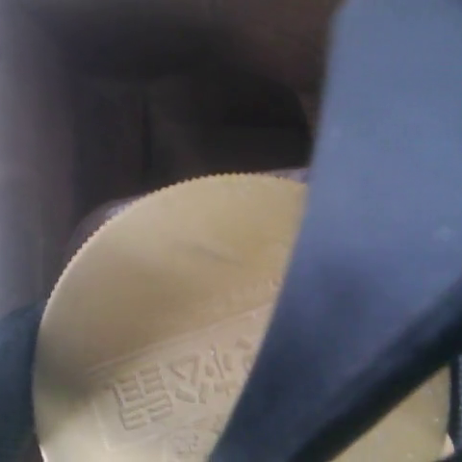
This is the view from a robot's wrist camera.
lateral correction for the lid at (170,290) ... Left 0.6 inches.
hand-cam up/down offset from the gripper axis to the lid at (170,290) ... Up 0.9 inches.
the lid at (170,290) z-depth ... 3.7 inches.
